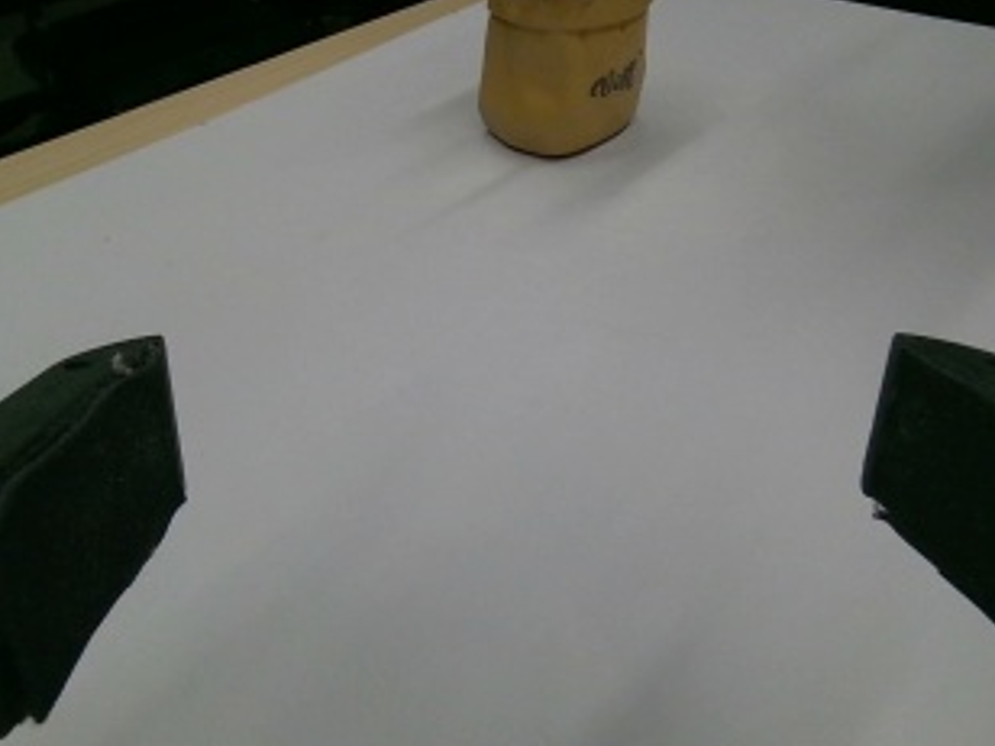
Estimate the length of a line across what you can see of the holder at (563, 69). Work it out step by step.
Real size ≈ 7.5 cm
Opposite edges: (486, 53), (643, 69)
Size in the image = sqrt((643 - 486)^2 + (69 - 53)^2) = 158 px
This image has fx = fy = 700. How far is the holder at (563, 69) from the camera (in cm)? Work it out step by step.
Depth = focal length * real size / size in the image = 700 * 7.5 / 158 = 33.2 cm
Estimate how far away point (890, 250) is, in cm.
27.9
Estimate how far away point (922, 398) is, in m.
0.084
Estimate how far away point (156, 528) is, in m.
0.086
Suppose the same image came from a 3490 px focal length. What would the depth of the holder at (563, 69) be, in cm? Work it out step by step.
Depth = focal length * real size / size in the image = 3490 * 7.5 / 158 = 165.7 cm
